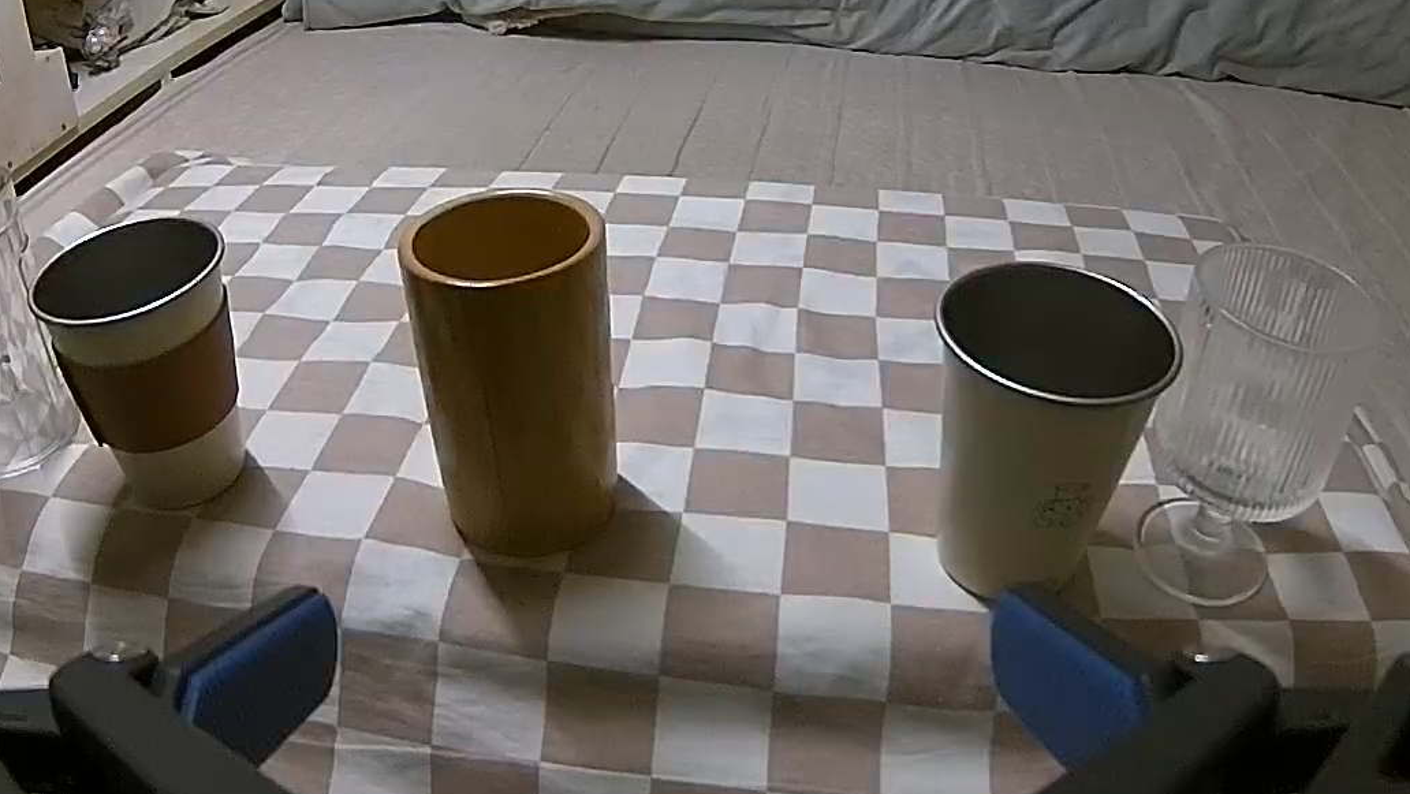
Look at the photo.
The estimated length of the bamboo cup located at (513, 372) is 13.9 cm.
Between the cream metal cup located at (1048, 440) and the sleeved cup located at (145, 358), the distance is 31.7 cm.
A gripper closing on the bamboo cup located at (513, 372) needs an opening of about 6.8 cm.
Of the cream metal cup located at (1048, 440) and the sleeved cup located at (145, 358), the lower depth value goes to the cream metal cup.
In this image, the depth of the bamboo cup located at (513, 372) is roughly 33.5 cm.
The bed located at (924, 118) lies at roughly 95.1 cm from the camera.
